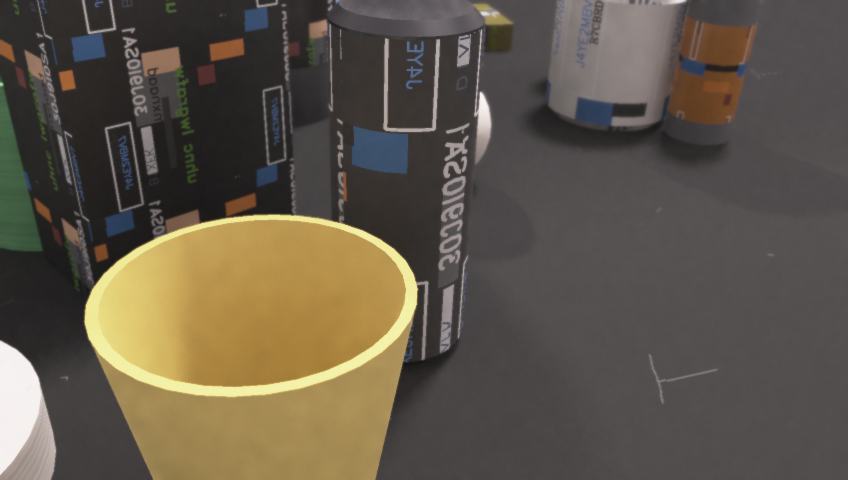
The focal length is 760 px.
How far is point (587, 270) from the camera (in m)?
0.367
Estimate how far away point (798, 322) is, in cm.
33.6
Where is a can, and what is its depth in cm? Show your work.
Pixel: (409, 143)
Edge pixels: (331, 183), (472, 183)
Apparent size = 472 - 331 = 141 px
Real size ~ 5.0 cm
Depth = focal length * real size / apparent size = 760 * 5.0 / 141 = 27.0 cm
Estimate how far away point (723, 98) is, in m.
0.501
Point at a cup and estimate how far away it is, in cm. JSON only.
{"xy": [256, 334], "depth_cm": 24.5}
